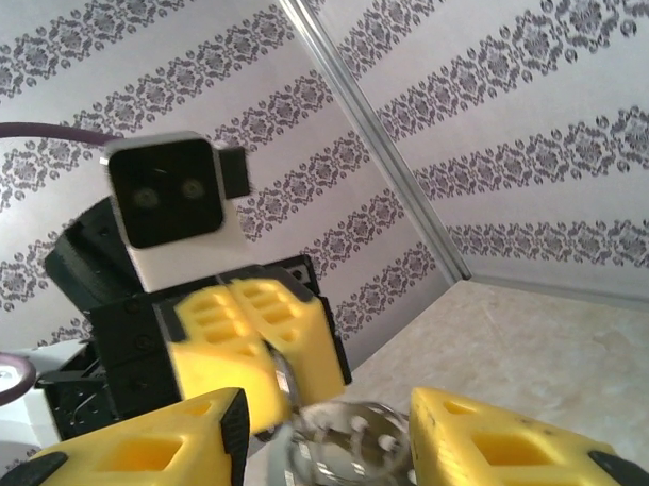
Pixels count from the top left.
The distance from the camera to the surface at (461, 420) is 7.2 centimetres.
The distance from the surface at (555, 348) to the surface at (461, 420) is 54.4 centimetres.
From where the picture was taken, the surface at (541, 447) is about 6.6 centimetres away.
In camera coordinates, the surface at (203, 116) has a depth of 74.6 centimetres.
The camera sees the surface at (530, 35) at a depth of 45.6 centimetres.
Between the surface at (628, 355) and the surface at (555, 348), the one that lies farther from the camera is the surface at (555, 348).
The surface at (45, 341) appears at a camera distance of 68.1 centimetres.
